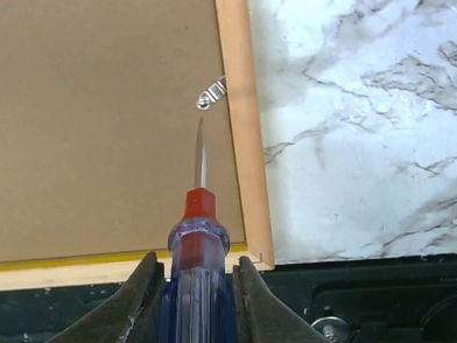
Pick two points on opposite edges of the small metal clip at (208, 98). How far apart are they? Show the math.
Physical span ≈ 1.9 cm
Edge pixels: (198, 107), (225, 83)
Apparent span = √((225 - 198)² + (107 - 83)²) = 36 px
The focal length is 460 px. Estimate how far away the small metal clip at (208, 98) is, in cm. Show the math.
Depth = focal length · physical span / apparent span = 460 · 1.9 / 36 = 24.3 cm
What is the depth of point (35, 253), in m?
0.295
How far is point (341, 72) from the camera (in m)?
0.245
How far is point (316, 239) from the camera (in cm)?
29.0
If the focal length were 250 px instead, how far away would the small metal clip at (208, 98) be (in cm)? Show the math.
Depth = focal length · physical span / apparent span = 250 · 1.9 / 36 = 13.2 cm
